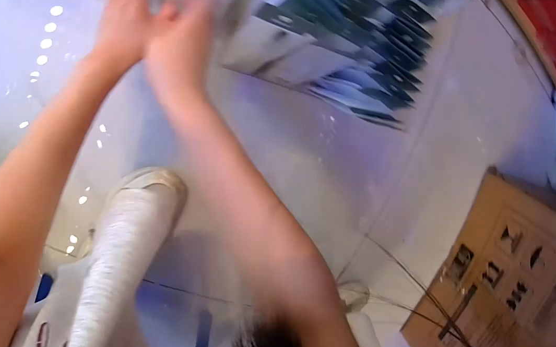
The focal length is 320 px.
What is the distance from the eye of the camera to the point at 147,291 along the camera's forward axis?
0.56m

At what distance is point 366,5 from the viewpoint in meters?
0.29

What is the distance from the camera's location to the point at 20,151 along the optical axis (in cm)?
19.0

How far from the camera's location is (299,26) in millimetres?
258

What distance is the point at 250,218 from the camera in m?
0.25

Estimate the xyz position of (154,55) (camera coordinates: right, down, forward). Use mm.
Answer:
(-102, -101, 246)

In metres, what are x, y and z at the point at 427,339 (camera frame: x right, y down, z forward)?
(0.419, 0.430, 0.702)

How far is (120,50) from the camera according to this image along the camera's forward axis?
25.5cm

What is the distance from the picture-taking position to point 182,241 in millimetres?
523

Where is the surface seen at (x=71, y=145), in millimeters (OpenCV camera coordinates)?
(-170, -22, 227)

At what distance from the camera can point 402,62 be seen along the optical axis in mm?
313

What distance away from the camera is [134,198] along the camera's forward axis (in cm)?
25.8
